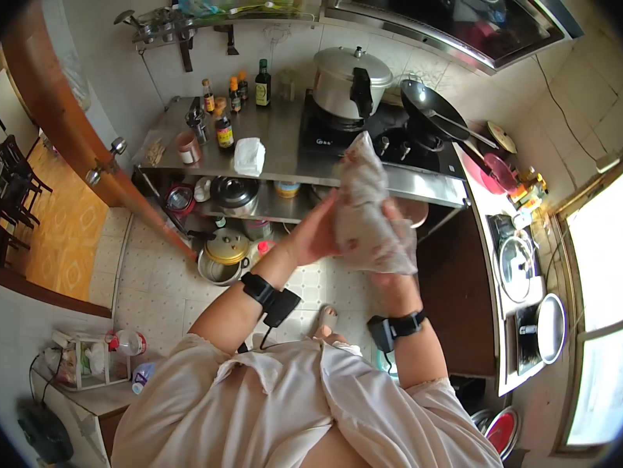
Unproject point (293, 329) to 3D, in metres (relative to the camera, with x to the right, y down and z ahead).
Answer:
(-0.110, 0.585, 1.387)

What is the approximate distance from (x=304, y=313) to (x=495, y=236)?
3.799 feet

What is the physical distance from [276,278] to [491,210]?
3.579ft

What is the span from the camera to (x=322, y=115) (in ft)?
2.866

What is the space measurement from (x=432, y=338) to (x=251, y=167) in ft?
2.403

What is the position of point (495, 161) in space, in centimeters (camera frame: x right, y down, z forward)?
(102.7, -40.1, 99.6)

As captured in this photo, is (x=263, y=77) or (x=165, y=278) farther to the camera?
(x=165, y=278)

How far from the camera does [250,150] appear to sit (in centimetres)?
78.6

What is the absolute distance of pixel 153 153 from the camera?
2.550ft

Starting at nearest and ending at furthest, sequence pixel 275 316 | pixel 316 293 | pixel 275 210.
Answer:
1. pixel 275 316
2. pixel 275 210
3. pixel 316 293

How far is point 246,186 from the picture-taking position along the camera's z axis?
1.027 metres

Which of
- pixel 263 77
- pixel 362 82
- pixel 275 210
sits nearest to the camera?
pixel 362 82

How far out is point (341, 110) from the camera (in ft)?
2.678

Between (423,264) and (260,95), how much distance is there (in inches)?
48.25

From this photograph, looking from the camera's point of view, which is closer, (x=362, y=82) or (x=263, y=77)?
(x=362, y=82)

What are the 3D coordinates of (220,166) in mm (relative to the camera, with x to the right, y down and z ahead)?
(-378, -281, 922)

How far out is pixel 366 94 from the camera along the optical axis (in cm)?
58.4

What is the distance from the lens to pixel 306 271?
151.6 cm

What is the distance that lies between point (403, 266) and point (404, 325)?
0.122 m

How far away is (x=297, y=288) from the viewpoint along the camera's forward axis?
1417 mm

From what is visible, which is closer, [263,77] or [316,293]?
[263,77]

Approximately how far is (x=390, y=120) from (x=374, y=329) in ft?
3.863

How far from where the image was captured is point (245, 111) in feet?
3.422
